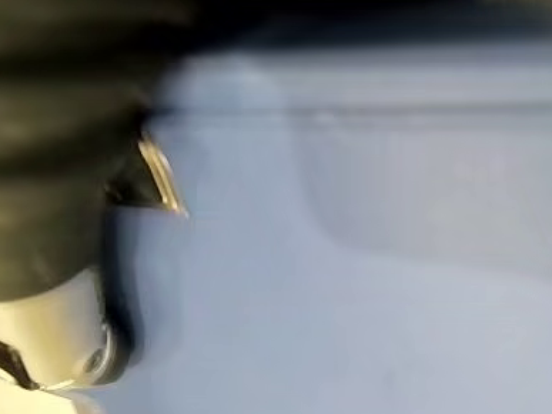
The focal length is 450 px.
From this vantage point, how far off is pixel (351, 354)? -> approx. 0.075 m
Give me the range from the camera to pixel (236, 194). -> approx. 0.073 m
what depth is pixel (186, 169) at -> approx. 0.074 m
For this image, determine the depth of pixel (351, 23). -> approx. 0.068 m
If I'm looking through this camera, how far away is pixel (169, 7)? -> approx. 0.066 m
